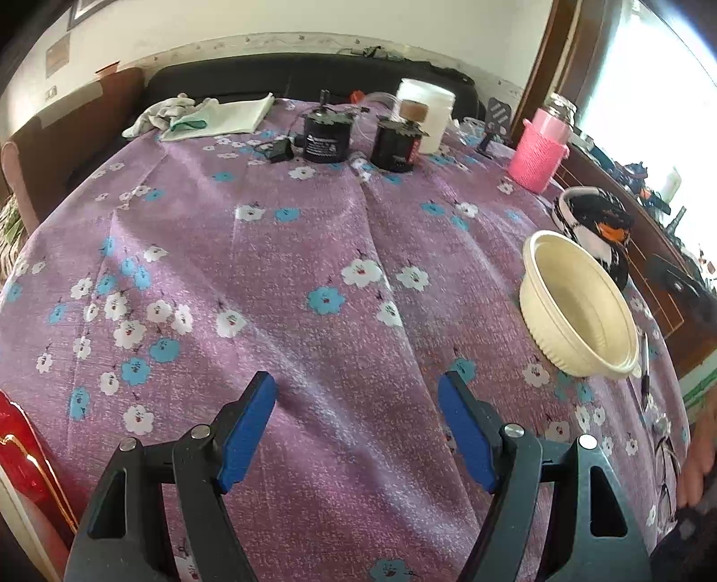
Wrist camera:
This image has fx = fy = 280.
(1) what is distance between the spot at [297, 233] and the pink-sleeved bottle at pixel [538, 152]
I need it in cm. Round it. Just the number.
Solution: 41
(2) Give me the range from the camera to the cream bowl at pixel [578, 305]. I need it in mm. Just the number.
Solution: 207
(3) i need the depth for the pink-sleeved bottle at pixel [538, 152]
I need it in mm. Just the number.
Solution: 328
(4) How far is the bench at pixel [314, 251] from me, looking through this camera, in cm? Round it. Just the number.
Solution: 20
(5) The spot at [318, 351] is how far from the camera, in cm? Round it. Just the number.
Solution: 15
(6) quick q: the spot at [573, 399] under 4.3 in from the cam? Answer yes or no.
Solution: No.
